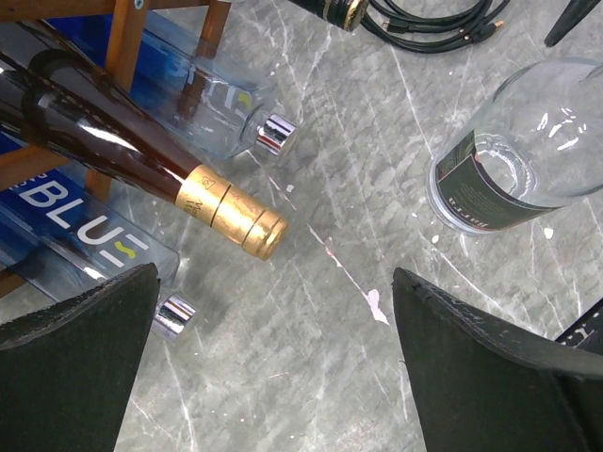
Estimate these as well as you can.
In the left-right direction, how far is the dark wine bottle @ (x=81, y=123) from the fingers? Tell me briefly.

11 cm to the left, more or less.

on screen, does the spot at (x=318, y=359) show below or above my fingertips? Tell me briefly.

In the camera image, the spot at (x=318, y=359) is below the fingertips.

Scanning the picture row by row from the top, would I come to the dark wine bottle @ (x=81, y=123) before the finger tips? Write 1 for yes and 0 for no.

1.

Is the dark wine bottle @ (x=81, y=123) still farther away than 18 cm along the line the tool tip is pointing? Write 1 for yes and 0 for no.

0

